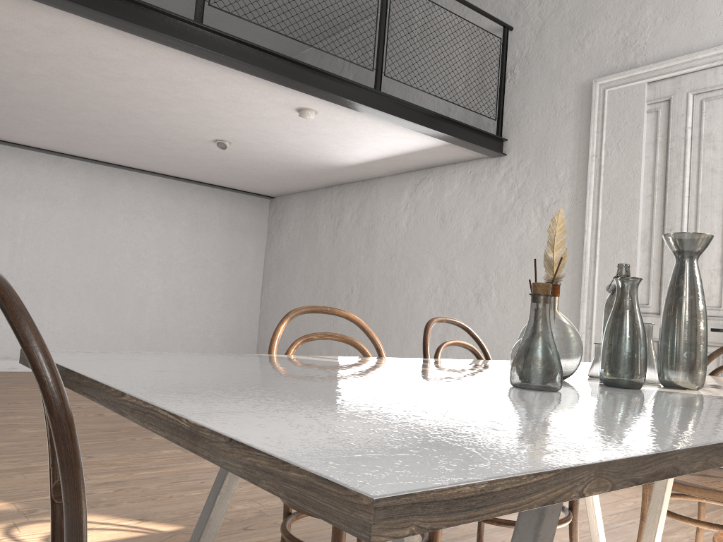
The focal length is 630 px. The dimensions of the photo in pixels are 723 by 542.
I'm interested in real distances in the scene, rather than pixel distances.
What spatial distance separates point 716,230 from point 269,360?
3.91 meters

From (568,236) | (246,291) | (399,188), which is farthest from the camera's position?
(246,291)

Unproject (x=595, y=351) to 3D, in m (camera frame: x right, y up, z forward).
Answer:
(0.64, -0.21, 1.70)

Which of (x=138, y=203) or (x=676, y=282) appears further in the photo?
(x=138, y=203)

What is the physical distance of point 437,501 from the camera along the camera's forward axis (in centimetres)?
44

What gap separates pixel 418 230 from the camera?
648 centimetres

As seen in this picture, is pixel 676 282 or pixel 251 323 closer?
pixel 676 282

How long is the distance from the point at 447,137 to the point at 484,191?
80cm

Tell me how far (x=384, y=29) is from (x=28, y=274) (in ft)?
15.8

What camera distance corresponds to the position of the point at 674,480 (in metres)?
2.02

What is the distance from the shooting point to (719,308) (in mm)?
4193

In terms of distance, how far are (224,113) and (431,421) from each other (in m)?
4.79

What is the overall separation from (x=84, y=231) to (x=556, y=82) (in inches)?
213

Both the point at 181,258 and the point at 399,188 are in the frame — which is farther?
the point at 181,258

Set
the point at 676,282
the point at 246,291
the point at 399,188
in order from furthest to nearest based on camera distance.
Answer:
the point at 246,291, the point at 399,188, the point at 676,282

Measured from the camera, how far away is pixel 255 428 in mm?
612

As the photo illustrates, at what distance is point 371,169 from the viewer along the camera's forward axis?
6652mm

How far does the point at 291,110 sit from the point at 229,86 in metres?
0.59

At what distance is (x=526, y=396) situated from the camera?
3.60 ft

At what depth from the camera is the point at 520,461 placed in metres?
0.56

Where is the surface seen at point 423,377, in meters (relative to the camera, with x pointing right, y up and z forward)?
(0.13, -0.21, 1.31)

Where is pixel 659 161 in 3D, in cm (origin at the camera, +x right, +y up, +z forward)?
(220, 84, 462)

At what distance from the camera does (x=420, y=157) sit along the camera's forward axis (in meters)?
6.03
